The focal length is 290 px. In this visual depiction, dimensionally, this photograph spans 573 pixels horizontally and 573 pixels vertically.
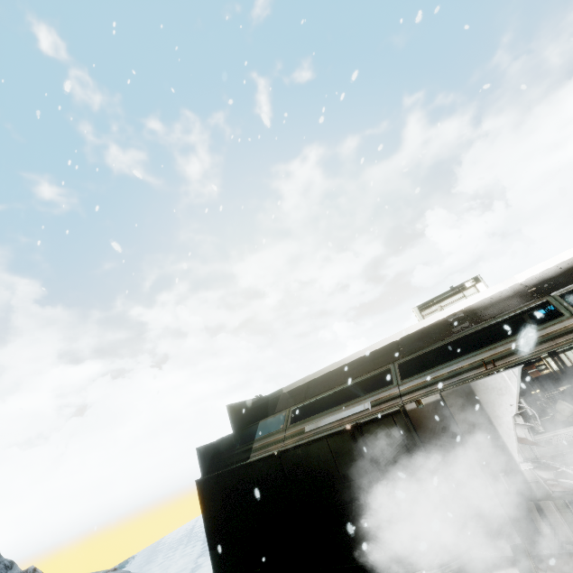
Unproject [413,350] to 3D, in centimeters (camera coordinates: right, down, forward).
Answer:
(365, 184, 824)

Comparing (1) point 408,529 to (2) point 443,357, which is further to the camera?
(2) point 443,357

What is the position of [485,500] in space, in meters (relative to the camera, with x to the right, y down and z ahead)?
(3.69, 3.97, 5.35)

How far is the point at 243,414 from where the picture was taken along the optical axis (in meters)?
12.1

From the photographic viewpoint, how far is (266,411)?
11045 mm

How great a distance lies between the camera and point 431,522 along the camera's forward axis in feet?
18.3

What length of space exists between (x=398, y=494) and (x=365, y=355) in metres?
4.22

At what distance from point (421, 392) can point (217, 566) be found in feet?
25.7

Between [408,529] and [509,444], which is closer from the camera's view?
[509,444]

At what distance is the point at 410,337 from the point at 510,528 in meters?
4.67

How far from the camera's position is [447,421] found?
5.86 metres

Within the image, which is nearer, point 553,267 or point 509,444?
point 509,444

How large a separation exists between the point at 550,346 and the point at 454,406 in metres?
2.03

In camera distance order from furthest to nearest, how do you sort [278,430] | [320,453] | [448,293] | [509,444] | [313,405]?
[313,405], [448,293], [278,430], [320,453], [509,444]

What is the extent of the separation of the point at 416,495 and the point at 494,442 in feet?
6.43

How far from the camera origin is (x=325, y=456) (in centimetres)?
700

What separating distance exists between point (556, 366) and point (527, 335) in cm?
796

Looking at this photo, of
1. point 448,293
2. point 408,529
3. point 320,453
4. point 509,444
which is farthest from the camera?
point 448,293

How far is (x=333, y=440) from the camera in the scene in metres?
6.94

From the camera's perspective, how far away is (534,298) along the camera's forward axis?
688 cm

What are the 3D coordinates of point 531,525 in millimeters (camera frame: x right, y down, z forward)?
(3954, 3850, 4636)

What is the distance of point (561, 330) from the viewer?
5.32 meters

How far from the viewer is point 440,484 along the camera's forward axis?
5783 millimetres
